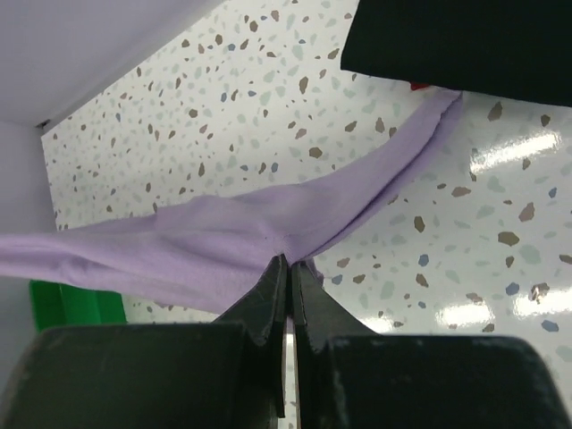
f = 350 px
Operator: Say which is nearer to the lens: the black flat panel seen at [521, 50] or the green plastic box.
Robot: The black flat panel.
